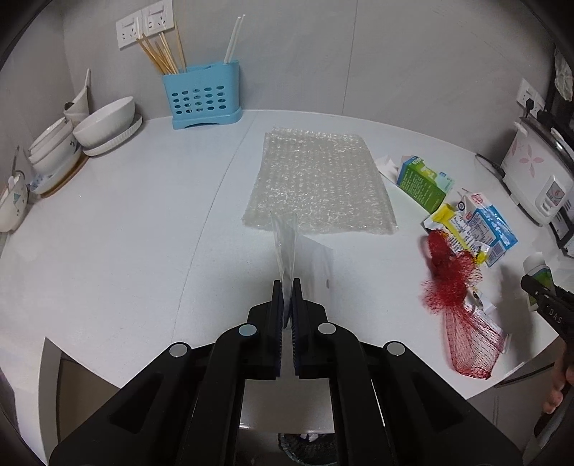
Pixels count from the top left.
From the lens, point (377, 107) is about 0.417 m away.
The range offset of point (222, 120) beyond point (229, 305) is 0.215 m.
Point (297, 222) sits 0.246 m from the camera.
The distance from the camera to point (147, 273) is 0.201 m.
